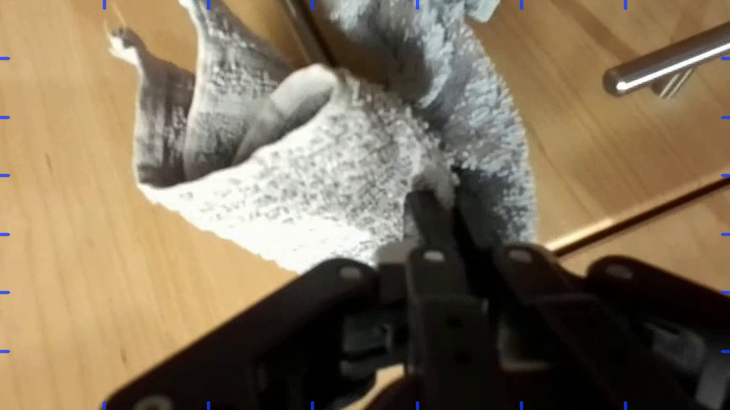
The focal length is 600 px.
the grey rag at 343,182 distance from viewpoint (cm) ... 16.6
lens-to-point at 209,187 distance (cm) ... 16.8
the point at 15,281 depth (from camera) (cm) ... 22.5
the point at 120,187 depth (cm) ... 24.1
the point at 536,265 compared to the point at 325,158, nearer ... point at 536,265
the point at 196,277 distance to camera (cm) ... 22.6
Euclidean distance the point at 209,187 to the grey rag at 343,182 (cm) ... 3.8
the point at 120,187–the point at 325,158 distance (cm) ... 12.0
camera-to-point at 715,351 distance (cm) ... 10.8
